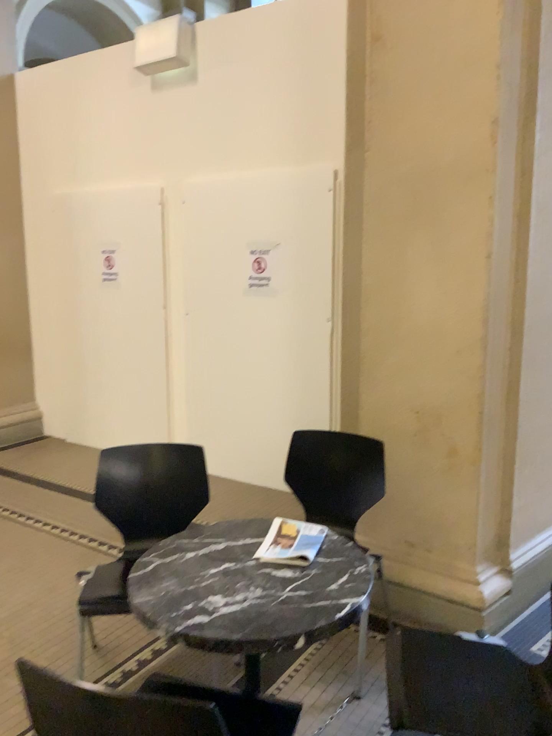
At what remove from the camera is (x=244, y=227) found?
407 centimetres

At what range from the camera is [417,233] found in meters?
2.49

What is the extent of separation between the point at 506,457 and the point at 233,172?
2.56 metres

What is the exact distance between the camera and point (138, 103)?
4.48m

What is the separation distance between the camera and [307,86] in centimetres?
372

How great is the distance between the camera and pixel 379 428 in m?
2.71

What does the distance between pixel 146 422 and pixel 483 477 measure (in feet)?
9.60

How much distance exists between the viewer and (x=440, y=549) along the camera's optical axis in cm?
260

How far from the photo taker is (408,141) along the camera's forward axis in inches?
96.7

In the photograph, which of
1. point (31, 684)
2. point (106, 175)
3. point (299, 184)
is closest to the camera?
point (31, 684)

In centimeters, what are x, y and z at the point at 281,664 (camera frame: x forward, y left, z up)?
(229, -2, -111)

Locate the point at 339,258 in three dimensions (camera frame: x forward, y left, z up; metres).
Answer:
(3.39, -0.34, 0.59)

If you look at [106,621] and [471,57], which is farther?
[106,621]

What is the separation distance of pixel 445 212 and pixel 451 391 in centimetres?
71

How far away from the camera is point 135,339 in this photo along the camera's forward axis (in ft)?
15.6

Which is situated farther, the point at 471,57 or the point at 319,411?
the point at 319,411

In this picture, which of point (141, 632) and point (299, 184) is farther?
point (299, 184)

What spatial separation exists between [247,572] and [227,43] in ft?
11.6

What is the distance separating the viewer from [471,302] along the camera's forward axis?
2.40m

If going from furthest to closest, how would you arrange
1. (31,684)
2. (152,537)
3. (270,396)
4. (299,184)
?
(270,396), (299,184), (152,537), (31,684)

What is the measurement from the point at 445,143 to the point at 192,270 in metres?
2.34

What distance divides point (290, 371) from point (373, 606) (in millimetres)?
1695

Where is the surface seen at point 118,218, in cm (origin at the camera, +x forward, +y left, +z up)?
(470, 122, 113)
